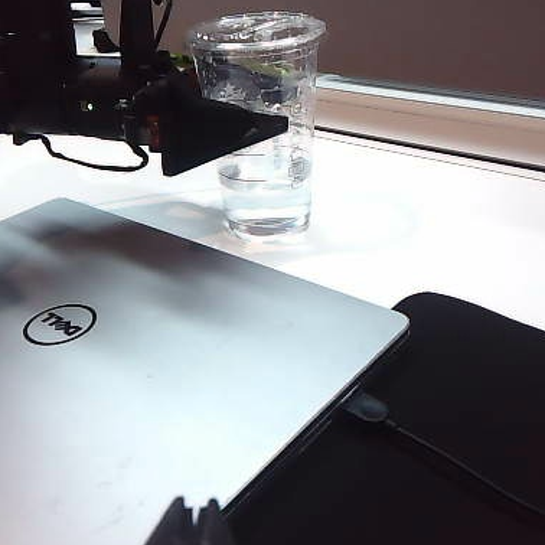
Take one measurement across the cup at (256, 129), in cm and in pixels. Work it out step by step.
Physical size ≈ 15.3 cm
Edge pixels: (256, 13), (256, 238)
Size in the image = 238 - 13 = 225 px
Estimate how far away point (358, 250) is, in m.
0.464
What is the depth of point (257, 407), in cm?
29.8
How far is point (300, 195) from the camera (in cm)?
46.0
